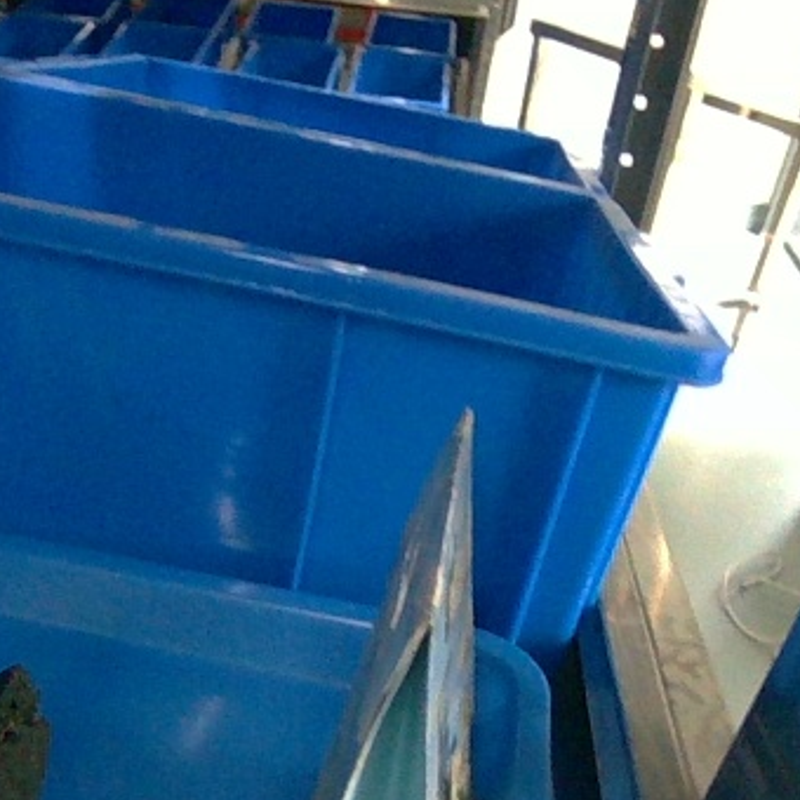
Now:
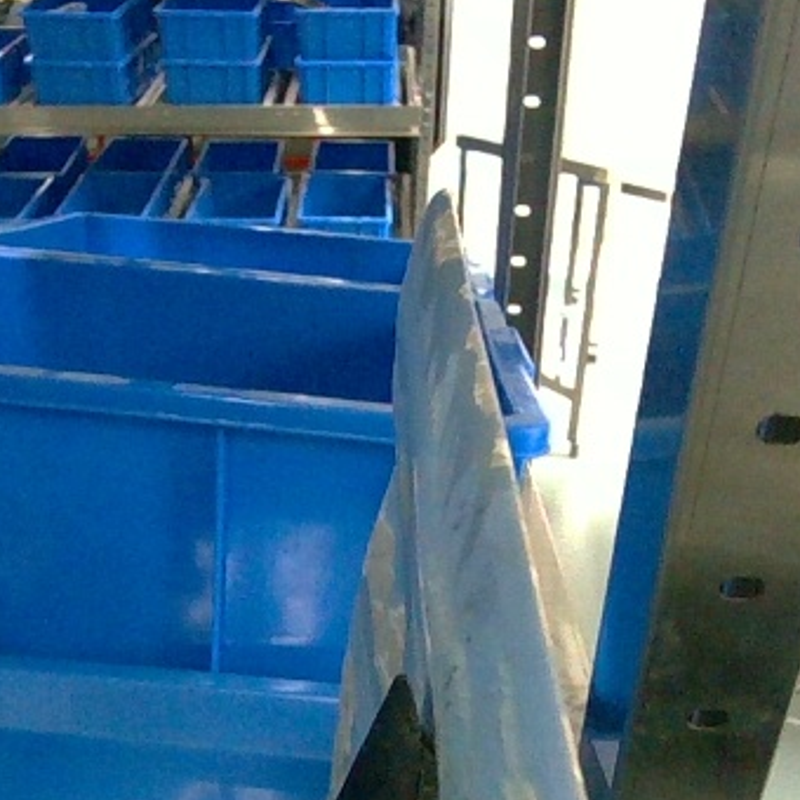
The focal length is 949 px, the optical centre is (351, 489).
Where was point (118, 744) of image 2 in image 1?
[182, 656]
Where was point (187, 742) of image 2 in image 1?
[258, 661]
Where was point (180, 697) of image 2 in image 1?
[255, 612]
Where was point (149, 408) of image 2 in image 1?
[261, 278]
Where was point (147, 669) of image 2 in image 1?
[219, 576]
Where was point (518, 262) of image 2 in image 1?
[626, 160]
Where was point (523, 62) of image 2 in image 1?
out of view
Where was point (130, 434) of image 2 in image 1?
[234, 307]
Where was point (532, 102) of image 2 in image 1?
out of view
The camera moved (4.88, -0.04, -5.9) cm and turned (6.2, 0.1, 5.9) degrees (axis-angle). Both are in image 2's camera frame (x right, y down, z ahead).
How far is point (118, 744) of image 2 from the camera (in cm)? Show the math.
Same point in image 1: (182, 656)
Lens distortion: small
Corrected for the turn = (182, 656) rotated by (-6.2, -0.1, -5.9) degrees = (200, 781)
Shift in x = 200 - 118 = 82 px
Pixels from centre = 200 - 351 = -151 px
Depth = (focal length * move right - pixels from centre * move ahead) / shift = (949 * 4.88 - (-151) * (-5.9)) / 82 = (4631.12 - 890.9) / 82 = 3740.22 / 82 = 45.6 cm
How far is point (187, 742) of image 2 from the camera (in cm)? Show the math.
Same point in image 1: (258, 661)
Lens distortion: small
Corrected for the turn = (258, 661) rotated by (-6.2, -0.1, -5.9) degrees = (278, 779)
Shift in x = 278 - 187 = 91 px
Pixels from centre = 278 - 351 = -73 px
Depth = (focal length * move right - pixels from centre * move ahead) / shift = (949 * 4.88 - (-73) * (-5.9)) / 91 = (4631.12 - 430.7) / 91 = 4200.42 / 91 = 46.2 cm
